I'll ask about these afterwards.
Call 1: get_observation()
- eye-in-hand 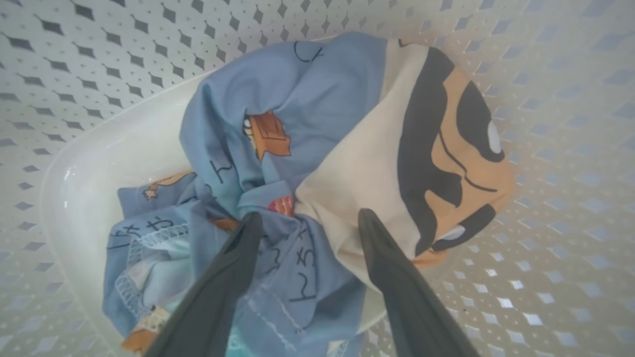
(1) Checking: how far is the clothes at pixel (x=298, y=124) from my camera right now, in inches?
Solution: 3.8 inches
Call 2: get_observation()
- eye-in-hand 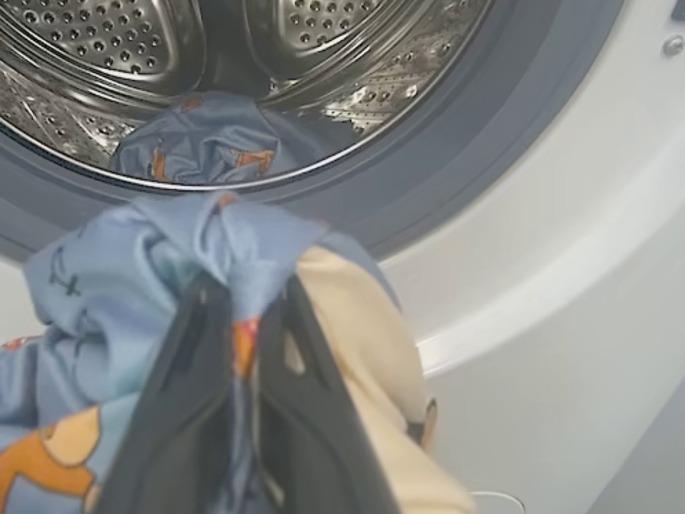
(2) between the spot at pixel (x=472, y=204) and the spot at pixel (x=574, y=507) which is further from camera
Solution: the spot at pixel (x=574, y=507)
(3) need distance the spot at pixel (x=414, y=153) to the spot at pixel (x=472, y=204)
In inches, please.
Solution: 1.4 inches
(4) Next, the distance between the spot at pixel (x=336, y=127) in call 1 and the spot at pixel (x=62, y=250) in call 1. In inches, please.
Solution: 6.3 inches
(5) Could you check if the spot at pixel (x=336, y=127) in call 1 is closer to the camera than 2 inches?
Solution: no
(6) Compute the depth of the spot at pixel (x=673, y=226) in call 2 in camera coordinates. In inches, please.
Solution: 13.2 inches
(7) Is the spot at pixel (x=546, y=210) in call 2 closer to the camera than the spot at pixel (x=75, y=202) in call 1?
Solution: no
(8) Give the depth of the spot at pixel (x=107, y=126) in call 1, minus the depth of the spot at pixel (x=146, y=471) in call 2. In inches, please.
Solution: 2.0 inches
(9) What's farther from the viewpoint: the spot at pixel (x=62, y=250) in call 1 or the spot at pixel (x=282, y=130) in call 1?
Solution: the spot at pixel (x=62, y=250) in call 1
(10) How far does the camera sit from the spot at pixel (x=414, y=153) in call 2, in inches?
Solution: 12.7 inches
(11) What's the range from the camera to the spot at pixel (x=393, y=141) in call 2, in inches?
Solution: 13.2 inches
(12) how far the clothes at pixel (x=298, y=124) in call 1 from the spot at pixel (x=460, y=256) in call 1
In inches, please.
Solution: 5.3 inches
